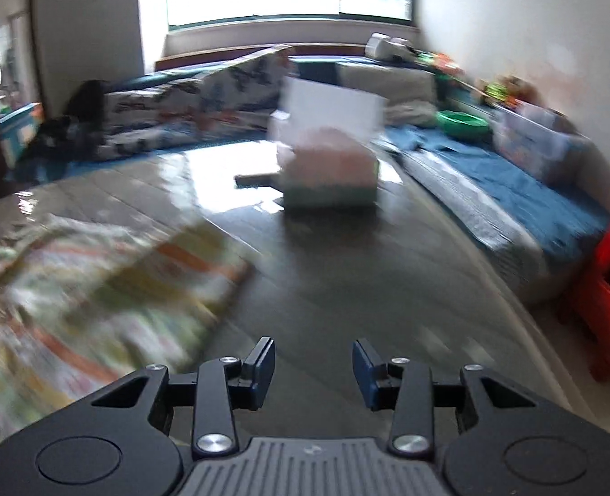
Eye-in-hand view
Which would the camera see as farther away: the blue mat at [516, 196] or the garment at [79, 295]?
The blue mat
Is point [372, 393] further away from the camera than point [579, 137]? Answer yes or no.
No
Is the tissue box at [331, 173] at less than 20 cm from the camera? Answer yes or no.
No
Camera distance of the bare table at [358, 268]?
28.9 cm
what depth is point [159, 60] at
186.6 cm
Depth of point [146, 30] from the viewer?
159.7 cm
